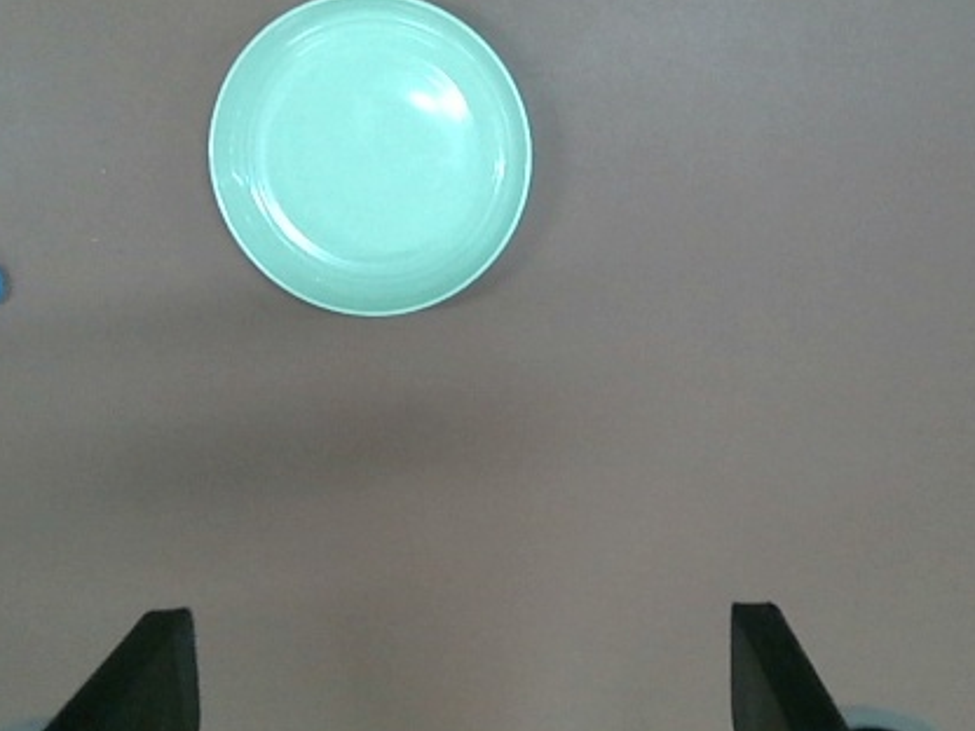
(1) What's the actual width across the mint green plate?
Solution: 19.9 cm
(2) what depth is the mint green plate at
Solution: 57.8 cm
